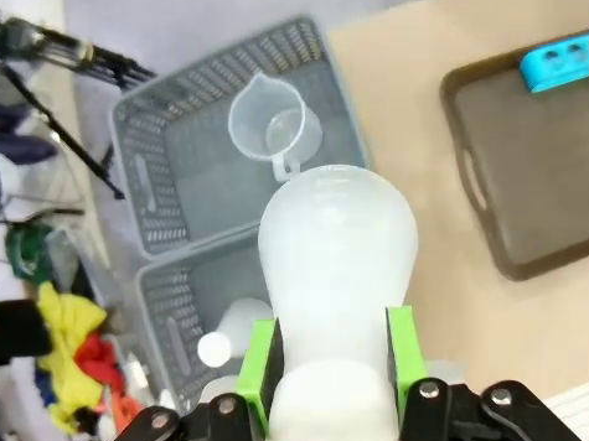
### Compute the depth of point column 171, row 32 in camera coordinates. [inches] Answer in a sentence.
The camera sees point column 171, row 32 at a depth of 68.8 in.

### Check whether point column 115, row 421 lies at a greater depth than point column 447, row 183.
Yes

### Depth reading at point column 325, row 337? [inches] Answer in a sentence.
Point column 325, row 337 sits 5.2 in from the camera.

### What's the distance from my viewpoint to point column 182, row 349? [inches] Answer in a sentence.
The range from the camera to point column 182, row 349 is 23.4 in.

### What is the distance between point column 325, row 337 and point column 171, row 32, measured point to point? [inches] Answer in a sentence.
As the crow flies, point column 325, row 337 to point column 171, row 32 is 74.5 in.

### I need to know: is point column 567, row 320 over 50 in from the camera?
No

### How far apart, point to point, are point column 182, row 349 and point column 275, row 159? [inches] Answer in a sentence.
Point column 182, row 349 and point column 275, row 159 sit about 11.5 in from each other.

### what is distance between point column 115, row 421 and point column 447, row 183
[inches] Answer in a sentence.
Taking depth into account, point column 115, row 421 and point column 447, row 183 are 58.1 in apart.

